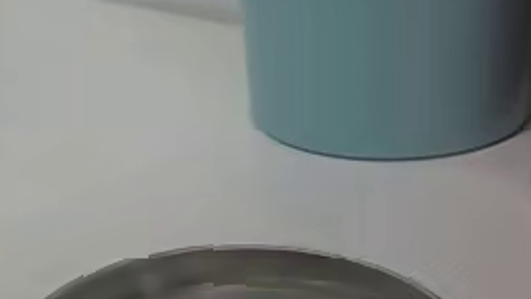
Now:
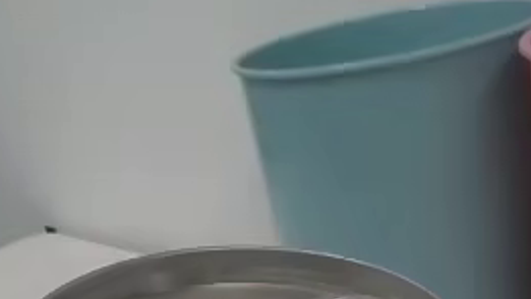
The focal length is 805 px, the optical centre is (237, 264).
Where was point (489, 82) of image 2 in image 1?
out of view
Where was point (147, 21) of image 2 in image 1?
out of view
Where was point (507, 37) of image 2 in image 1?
out of view
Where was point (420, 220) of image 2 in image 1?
out of view
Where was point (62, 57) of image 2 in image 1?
out of view
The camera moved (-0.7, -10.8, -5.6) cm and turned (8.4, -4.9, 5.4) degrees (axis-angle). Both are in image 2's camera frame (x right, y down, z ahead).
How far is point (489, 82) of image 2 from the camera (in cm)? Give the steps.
In image 1: out of view, so can't triangulate
Depth: about 34.8 cm
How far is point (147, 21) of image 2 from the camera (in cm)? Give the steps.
In image 1: out of view, so can't triangulate
Depth: about 67.5 cm
